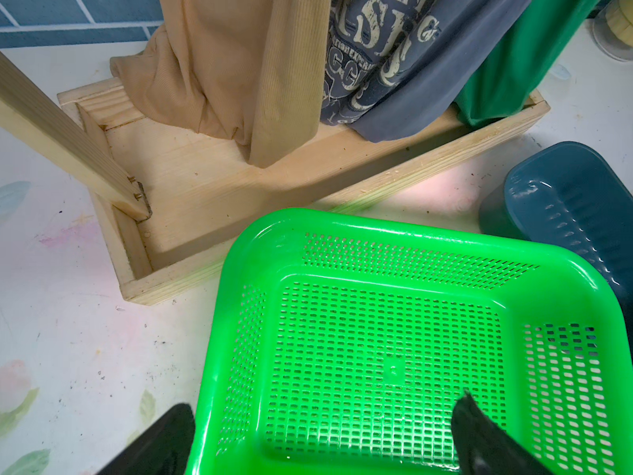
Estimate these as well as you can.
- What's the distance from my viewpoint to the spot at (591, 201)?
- 350 millimeters
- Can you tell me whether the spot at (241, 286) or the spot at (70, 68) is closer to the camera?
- the spot at (241, 286)
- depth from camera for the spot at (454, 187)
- 378 millimeters
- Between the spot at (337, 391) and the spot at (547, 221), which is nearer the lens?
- the spot at (337, 391)
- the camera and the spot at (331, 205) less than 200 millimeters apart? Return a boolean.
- false
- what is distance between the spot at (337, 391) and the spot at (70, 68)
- 523 millimeters
